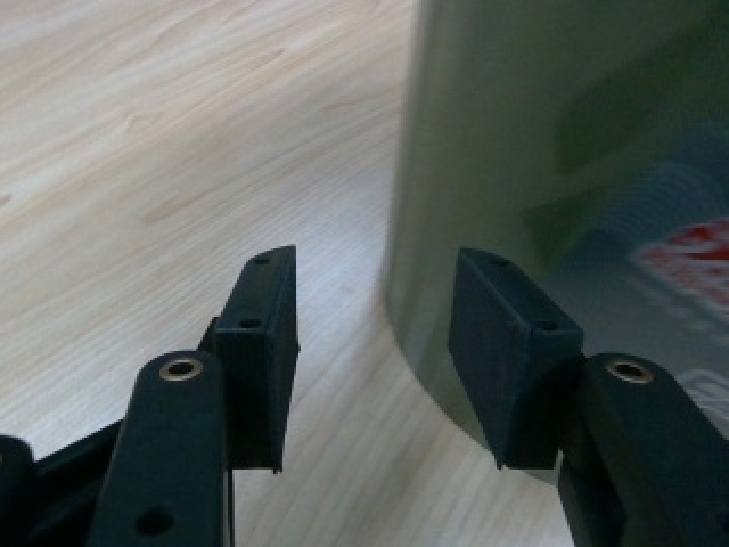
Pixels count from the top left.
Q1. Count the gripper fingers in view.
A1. Two fingers.

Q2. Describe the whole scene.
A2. Two dark gripper fingers reach in from the bottom of the photo over a pale wood-grain surface. On the right is a large, greenish-grey container with a curved base, with blue, red and white markings on its side.

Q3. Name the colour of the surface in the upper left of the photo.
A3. It is a pale, light brown wood colour.

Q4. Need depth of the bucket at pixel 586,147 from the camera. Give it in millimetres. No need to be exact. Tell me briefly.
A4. Depth: 85 mm.

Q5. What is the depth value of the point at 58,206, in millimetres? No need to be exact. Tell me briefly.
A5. 211 mm.

